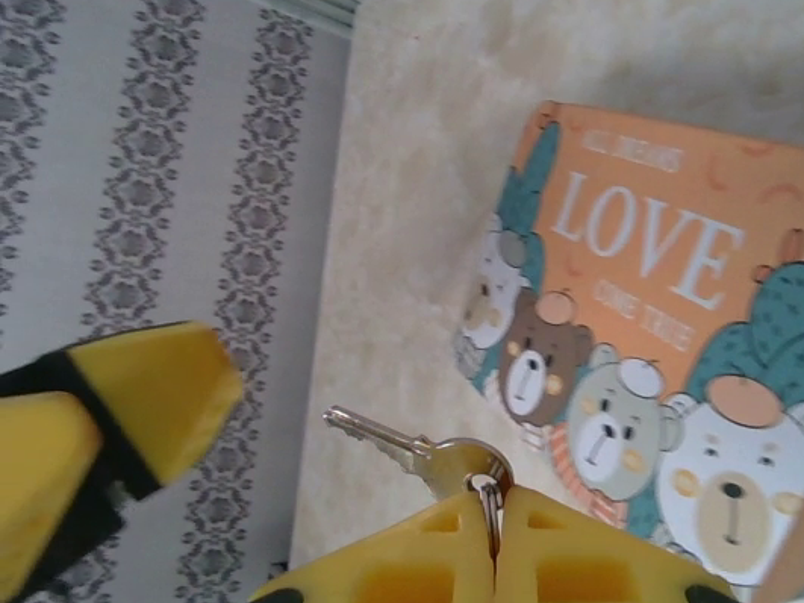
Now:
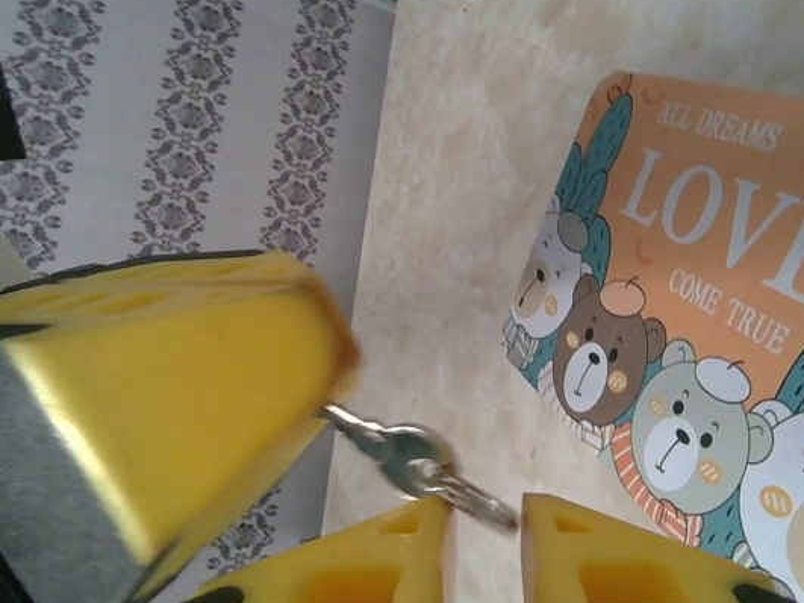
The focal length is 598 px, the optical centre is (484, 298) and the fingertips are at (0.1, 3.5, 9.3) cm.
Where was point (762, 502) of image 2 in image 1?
[674, 484]
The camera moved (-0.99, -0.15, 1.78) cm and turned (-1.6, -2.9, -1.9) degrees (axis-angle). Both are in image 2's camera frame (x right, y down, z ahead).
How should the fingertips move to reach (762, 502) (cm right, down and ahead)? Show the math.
In image 1: (674, 484)
Lens distortion: small
Without the rotation = (674, 484) rotated by (1.6, 2.9, 1.9) degrees = (700, 476)
Parallax in x = 700 - 762 = -62 px
Pixels from centre = 700 - 484 = 216 px
Depth = (focal length * move right - pixels from centre * move ahead) / parallax = (598 * (-0.99) - 216 * 1.78) / (-62) = (-592.02 - 384.48) / (-62) = -976.5 / (-62) = 15.8 cm
Right of the camera = (x - centre x) * depth / focal length = (762 - 484) * 15.8 / 598 = 7.3 cm
Down from the camera = (y - centre y) * depth / focal length = (502 - 298) * 15.8 / 598 = 5.4 cm
Offset = (right, down, depth) - fingertips = (7.3, 5.4, 15.8) - (0.1, 3.5, 9.3) = (7.2, 1.9, 6.5) cm
If I closed now, would that point be between the fingertips? no
